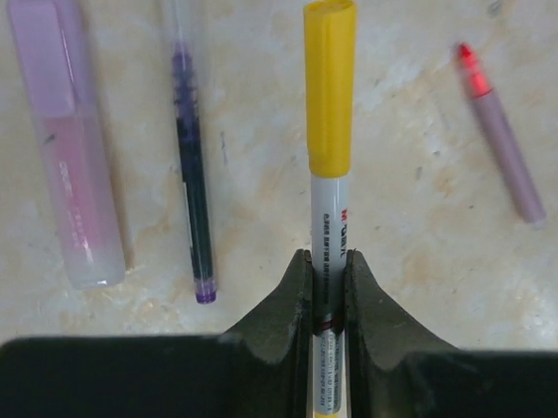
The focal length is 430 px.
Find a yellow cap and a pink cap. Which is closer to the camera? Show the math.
Yellow cap: pixel (329, 13), depth ≈ 9.1 cm
Pink cap: pixel (45, 17), depth ≈ 15.4 cm
Compare the depths: 9.1 < 15.4
Answer: yellow cap
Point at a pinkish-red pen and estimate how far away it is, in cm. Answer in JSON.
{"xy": [487, 104], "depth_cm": 21.1}
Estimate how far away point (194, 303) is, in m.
0.209
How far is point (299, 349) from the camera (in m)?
0.085
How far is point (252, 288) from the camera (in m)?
0.213
